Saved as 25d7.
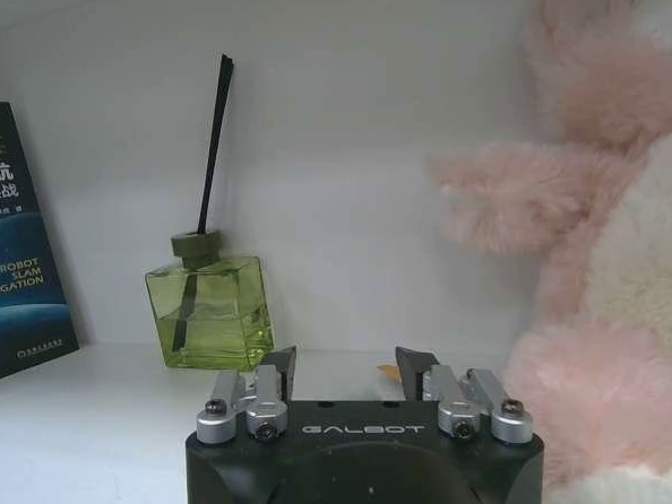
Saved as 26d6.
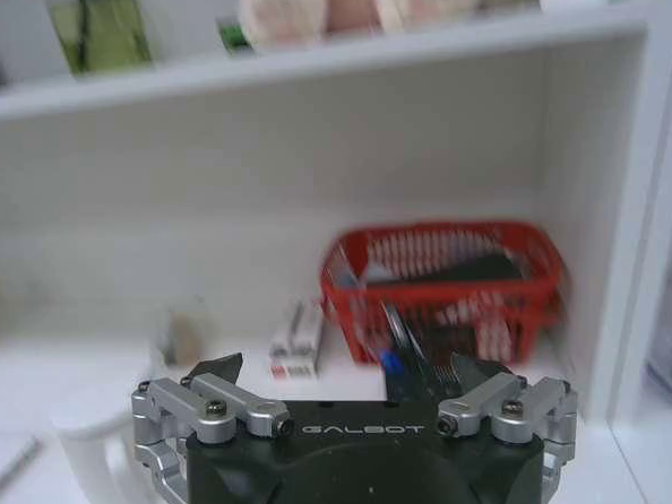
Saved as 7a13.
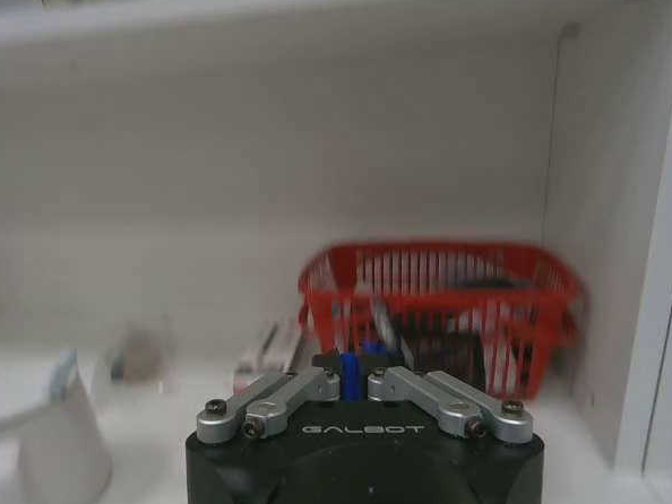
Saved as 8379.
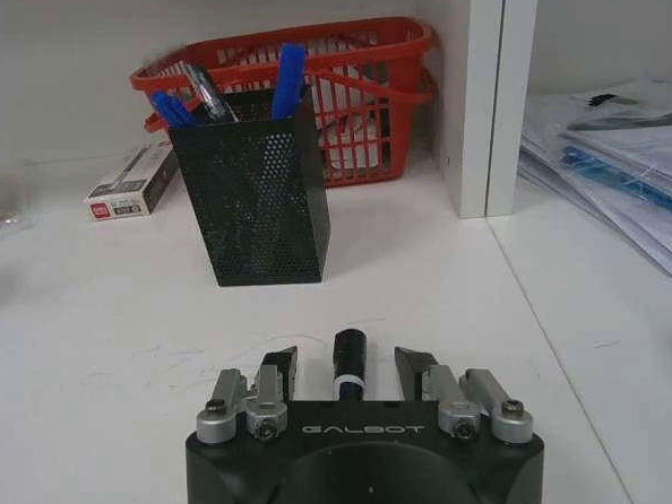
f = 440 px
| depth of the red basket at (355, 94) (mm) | 336 |
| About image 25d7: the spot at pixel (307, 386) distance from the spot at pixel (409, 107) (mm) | 206 |
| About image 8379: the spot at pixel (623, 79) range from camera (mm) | 490 |
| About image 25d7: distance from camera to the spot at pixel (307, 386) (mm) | 314 |
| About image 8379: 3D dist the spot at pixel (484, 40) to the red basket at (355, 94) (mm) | 106 |
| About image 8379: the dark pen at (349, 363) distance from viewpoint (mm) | 205 |
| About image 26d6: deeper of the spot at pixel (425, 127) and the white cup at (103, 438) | spot at pixel (425, 127) |
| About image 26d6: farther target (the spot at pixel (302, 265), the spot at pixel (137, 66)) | spot at pixel (302, 265) |
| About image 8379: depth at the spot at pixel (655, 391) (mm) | 191 |
